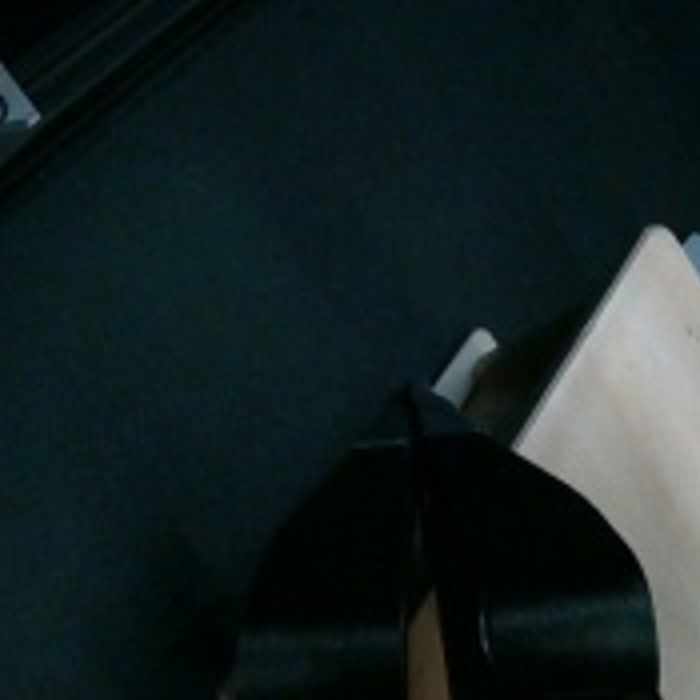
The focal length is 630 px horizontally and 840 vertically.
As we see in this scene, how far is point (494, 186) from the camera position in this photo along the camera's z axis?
0.842ft

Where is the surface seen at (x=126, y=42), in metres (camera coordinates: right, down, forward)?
(-0.073, -0.075, 0.207)

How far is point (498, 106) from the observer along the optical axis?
26.4 centimetres

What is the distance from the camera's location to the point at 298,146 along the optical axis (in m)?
0.232

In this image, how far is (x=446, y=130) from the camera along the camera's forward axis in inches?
9.96

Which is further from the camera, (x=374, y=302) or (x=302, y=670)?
(x=374, y=302)

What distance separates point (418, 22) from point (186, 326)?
0.134 metres

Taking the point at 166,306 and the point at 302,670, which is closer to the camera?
the point at 302,670

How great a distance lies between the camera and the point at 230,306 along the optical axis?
0.217 metres

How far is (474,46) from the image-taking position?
0.867 ft

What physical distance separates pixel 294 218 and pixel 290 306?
0.025 metres

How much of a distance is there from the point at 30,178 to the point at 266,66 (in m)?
0.085

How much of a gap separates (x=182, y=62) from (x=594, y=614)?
0.200 m

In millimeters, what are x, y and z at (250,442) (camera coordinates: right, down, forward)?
(-33, 23, 212)

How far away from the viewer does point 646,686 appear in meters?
0.071

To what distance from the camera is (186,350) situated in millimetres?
210

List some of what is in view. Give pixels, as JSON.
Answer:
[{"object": "wooden box", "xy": [666, 470]}]
